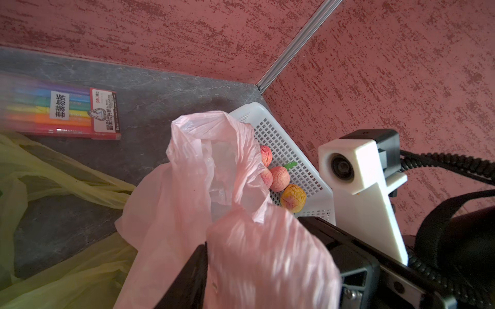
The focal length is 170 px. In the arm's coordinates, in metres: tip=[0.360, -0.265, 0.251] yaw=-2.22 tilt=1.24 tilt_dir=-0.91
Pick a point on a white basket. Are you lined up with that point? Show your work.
White basket: pixel (272, 136)
Spot straight below the gripper: (144, 284)
Error right in the image ≈ 0.207 m
Error up in the image ≈ 0.321 m
Image right, in the arm's axes = (cos(yaw), sin(yaw)) = (cos(-2.22), sin(-2.22)) = (-0.605, -0.797)
Image up, in the arm's axes = (-sin(yaw), cos(yaw)) = (0.797, -0.605)
Move = error right × image right + error up × image up = 0.207 × (-0.605, -0.797) + 0.321 × (0.797, -0.605) = (0.131, -0.359) m
Target = tip + move = (0.360, -0.265) + (0.131, -0.359) = (0.491, -0.624) m
Length of the move = √(0.131² + (-0.359)²) = 0.382 m
Lined up (within 0.02 m)? 0.382 ≥ 0.02, so no
